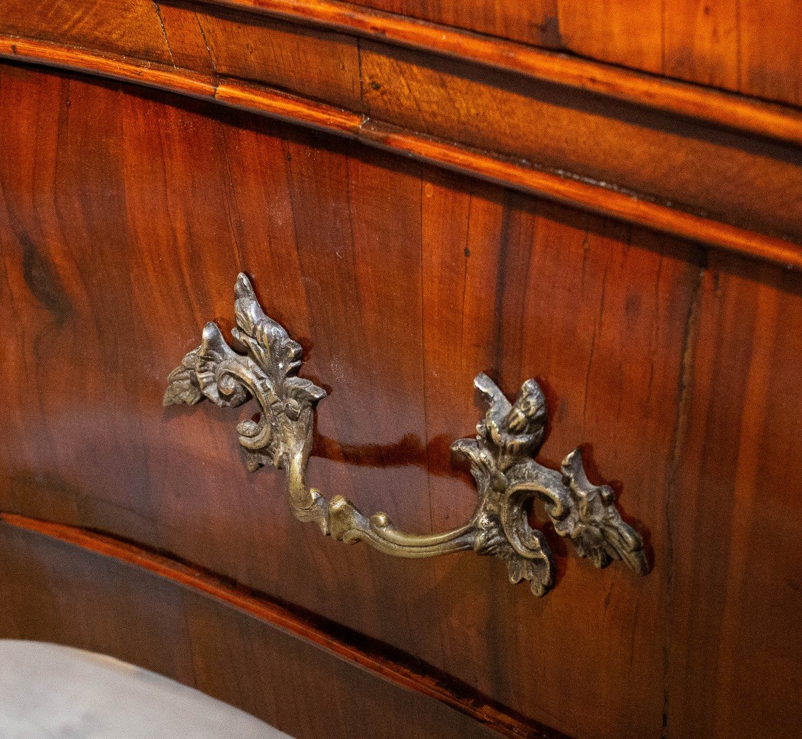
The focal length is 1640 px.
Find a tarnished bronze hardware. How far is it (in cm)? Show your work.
Location: (484, 454)
Endpoints: (180, 366), (645, 558)
Size in the image = √((645 − 180)² + (558 − 366)²) = 503 px
Real size ≈ 14.0 cm
Distance = focal length × real size ÷ size in the image = 1640 × 14.0 ÷ 503 = 45.6 cm
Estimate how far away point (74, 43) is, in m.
0.460
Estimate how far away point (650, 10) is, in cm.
36.0
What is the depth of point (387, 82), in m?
0.406
